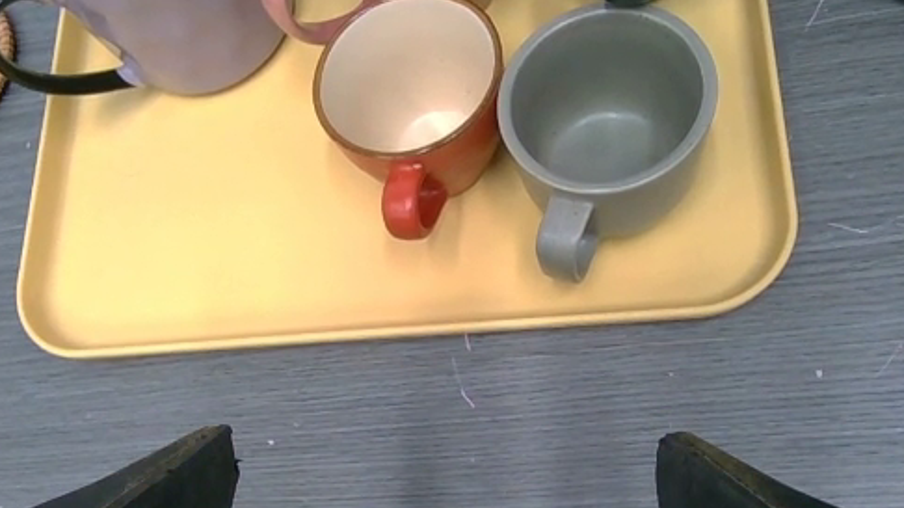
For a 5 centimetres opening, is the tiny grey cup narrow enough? Nope.
